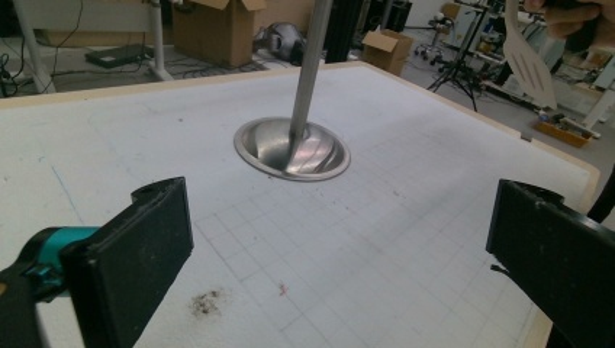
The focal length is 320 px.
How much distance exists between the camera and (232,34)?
6.995 feet

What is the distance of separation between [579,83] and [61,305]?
457.9 centimetres

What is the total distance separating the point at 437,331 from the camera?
23.5 centimetres

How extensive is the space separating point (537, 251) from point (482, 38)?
4132 millimetres

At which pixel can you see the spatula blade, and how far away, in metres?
(530,61), 0.374 metres

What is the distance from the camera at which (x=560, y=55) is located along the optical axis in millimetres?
3095

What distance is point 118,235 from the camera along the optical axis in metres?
0.06

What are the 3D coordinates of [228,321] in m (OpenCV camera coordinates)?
(-0.053, 0.099, 0.210)

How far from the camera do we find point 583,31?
0.36 meters

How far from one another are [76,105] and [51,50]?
2113 millimetres

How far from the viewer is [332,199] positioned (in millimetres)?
337

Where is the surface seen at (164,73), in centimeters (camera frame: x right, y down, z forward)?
(-86.6, -60.9, 189.4)

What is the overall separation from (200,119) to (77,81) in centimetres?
176.6

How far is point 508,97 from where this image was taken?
315.4cm

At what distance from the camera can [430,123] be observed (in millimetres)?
564

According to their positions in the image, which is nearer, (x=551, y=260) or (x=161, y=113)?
(x=551, y=260)

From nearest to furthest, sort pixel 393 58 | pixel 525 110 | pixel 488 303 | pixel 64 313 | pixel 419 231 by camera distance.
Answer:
pixel 64 313 < pixel 488 303 < pixel 419 231 < pixel 393 58 < pixel 525 110

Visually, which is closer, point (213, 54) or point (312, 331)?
point (312, 331)
